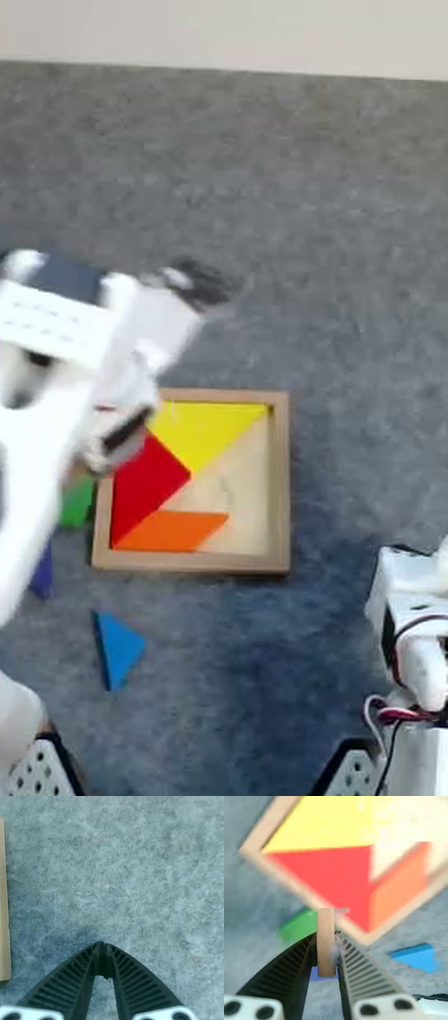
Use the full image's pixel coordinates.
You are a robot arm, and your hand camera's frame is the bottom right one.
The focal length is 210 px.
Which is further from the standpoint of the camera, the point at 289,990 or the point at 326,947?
the point at 326,947

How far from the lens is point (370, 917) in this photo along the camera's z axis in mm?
160

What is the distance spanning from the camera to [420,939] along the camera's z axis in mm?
185

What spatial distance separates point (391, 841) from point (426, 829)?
2.2cm

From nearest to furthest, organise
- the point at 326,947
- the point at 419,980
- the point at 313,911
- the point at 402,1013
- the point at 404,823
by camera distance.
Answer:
the point at 402,1013, the point at 326,947, the point at 404,823, the point at 313,911, the point at 419,980

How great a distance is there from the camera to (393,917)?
16.2 cm

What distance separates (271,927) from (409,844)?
0.399 feet

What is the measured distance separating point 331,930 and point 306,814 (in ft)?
0.224

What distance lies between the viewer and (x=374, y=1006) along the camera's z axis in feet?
0.239

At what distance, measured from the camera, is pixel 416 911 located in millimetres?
170

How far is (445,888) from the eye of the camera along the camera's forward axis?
16.0cm

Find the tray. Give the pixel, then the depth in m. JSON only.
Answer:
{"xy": [248, 851], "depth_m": 0.131}

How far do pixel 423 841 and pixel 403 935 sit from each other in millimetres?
79

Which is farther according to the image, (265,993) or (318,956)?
(318,956)

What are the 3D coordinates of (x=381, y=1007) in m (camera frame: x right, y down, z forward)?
(0.015, 0.034, 0.072)

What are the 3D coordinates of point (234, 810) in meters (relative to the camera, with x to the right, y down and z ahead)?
(-0.062, -0.060, 0.126)

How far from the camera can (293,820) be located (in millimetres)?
122

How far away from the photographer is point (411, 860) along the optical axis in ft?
0.452
